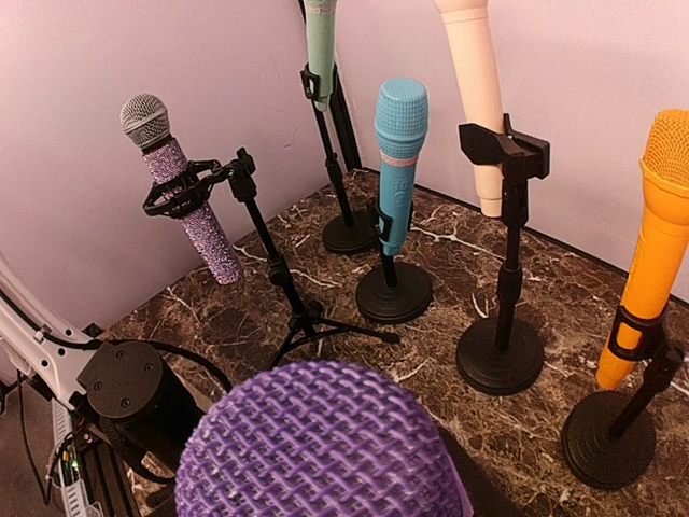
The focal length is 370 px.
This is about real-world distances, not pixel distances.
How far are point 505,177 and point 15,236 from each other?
76.9 centimetres

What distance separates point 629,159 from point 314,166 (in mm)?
670

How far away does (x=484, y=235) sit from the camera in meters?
0.580

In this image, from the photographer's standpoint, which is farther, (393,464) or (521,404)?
(521,404)

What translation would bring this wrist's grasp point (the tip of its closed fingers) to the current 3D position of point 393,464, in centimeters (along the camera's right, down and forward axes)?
(0.7, -2.5, -5.1)

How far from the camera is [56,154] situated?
0.514 meters

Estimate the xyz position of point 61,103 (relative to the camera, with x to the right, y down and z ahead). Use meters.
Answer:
(-0.477, -0.271, 0.484)

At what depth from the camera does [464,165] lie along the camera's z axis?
2.079 ft

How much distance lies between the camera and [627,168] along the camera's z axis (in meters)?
0.377

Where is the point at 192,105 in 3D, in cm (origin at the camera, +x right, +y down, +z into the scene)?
(-27.6, -29.9, 63.9)

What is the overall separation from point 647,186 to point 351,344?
1.313ft

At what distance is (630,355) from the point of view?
20.5cm

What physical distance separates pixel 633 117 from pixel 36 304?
2.171 ft

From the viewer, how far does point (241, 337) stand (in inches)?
21.42

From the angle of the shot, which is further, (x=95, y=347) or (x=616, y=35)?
(x=616, y=35)

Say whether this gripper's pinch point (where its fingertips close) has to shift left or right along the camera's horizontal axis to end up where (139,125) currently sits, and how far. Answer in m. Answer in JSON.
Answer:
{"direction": "left", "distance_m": 0.187}

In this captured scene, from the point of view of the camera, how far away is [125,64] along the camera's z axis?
0.526 meters

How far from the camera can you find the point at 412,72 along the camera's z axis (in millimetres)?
599

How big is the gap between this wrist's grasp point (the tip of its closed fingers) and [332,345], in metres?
0.404

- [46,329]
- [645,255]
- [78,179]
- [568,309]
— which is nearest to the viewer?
[645,255]

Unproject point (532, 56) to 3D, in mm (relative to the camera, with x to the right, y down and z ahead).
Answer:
(271, -277, 403)

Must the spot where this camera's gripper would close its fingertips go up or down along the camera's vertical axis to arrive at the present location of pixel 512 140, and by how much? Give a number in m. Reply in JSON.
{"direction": "up", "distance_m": 0.140}

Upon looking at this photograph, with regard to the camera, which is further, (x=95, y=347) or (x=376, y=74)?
(x=376, y=74)

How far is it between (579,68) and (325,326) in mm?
497

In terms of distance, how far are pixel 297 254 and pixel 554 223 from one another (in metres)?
0.453

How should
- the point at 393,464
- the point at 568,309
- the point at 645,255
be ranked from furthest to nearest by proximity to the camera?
the point at 568,309
the point at 645,255
the point at 393,464

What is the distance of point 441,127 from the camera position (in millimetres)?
626
